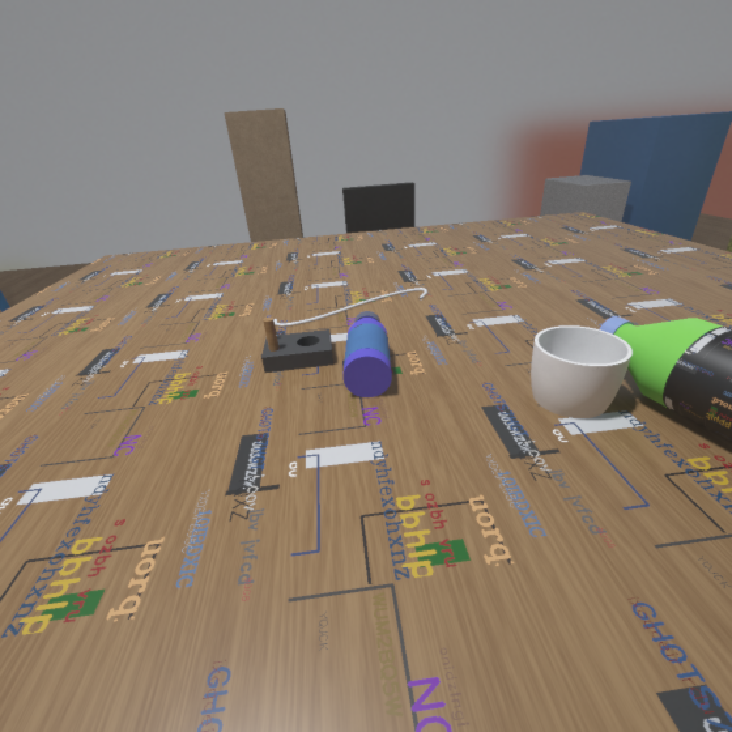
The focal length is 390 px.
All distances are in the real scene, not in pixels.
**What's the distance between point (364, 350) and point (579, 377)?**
about 168 mm

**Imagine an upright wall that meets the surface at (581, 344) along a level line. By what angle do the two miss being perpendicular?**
about 88 deg

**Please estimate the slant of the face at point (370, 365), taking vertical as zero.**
about 0 deg

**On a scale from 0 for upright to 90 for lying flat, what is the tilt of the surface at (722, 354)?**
about 54 deg

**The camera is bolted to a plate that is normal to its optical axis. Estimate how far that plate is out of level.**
about 60 deg

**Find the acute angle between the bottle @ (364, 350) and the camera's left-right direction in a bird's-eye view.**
about 90 deg

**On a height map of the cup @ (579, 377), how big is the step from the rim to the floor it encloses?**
about 44 mm

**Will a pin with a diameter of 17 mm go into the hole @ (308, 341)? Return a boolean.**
true

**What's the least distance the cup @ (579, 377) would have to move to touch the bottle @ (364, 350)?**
about 116 mm

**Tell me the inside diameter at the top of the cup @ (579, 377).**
about 63 mm

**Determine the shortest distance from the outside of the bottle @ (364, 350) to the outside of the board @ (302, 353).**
about 15 mm

